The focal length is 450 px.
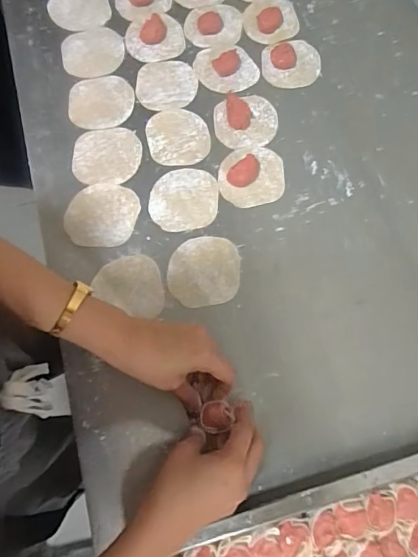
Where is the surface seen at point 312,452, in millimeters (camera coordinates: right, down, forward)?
(108, 178, 505)

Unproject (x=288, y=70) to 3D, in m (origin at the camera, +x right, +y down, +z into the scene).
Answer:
(0.113, -0.296, 0.593)

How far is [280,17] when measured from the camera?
60.7 cm

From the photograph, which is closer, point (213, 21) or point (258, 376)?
point (258, 376)

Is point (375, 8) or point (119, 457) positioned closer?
point (119, 457)

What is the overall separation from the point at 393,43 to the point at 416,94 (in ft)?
0.293

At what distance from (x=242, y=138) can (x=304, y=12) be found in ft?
0.798

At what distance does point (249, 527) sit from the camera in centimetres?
44.0

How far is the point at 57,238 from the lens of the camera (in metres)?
0.534

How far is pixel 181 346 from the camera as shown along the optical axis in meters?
0.434

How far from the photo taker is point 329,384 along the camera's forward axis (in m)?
0.514

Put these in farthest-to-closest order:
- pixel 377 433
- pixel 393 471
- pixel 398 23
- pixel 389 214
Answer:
pixel 398 23 → pixel 389 214 → pixel 377 433 → pixel 393 471

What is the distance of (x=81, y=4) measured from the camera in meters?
0.605

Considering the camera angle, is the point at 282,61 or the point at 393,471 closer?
the point at 393,471

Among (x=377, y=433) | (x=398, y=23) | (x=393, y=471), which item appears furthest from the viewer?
(x=398, y=23)

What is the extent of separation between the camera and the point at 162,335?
17.06 inches

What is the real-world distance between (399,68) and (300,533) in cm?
58.4

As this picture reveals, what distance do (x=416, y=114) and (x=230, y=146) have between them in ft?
0.879

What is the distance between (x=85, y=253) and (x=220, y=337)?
0.186 meters

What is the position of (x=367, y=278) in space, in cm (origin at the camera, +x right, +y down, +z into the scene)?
(18.9, -0.3, 54.0)

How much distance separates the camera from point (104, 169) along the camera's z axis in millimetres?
548

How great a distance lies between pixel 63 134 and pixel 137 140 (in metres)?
0.097

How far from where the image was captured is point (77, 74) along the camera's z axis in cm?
57.4
